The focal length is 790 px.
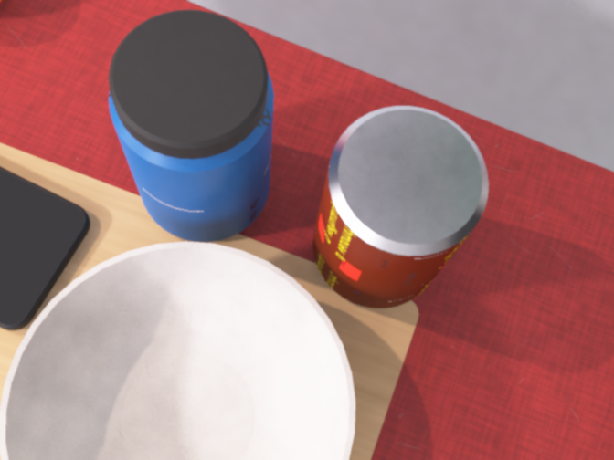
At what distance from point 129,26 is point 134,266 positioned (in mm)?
173

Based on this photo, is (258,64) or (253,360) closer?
(258,64)

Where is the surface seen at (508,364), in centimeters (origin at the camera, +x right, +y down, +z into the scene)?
(11.4, 7.6, 44.1)

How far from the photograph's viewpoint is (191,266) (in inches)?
16.21

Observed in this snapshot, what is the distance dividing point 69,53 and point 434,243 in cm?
27.0

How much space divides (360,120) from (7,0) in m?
0.263

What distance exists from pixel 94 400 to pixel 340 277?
0.142 metres

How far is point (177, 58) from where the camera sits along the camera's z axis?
347 millimetres

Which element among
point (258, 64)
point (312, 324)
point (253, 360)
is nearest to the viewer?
point (258, 64)

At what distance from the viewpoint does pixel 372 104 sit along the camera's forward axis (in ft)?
1.605

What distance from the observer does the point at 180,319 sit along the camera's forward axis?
42.8 cm

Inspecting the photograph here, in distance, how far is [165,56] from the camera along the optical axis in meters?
0.347

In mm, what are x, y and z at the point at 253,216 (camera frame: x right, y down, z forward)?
(-30, -7, 445)

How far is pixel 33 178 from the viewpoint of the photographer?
1.507ft

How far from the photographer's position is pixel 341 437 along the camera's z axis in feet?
1.249

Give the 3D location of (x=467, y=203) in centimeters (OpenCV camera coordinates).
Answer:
(7.2, -1.2, 35.2)

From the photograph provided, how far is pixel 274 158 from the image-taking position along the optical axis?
47.3 centimetres

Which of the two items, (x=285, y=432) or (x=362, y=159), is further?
(x=285, y=432)

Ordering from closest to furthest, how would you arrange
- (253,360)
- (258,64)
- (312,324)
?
1. (258,64)
2. (312,324)
3. (253,360)

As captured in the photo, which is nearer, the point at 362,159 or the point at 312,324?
the point at 362,159

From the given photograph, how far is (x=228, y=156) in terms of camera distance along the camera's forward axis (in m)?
0.353

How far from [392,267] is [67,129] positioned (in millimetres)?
223
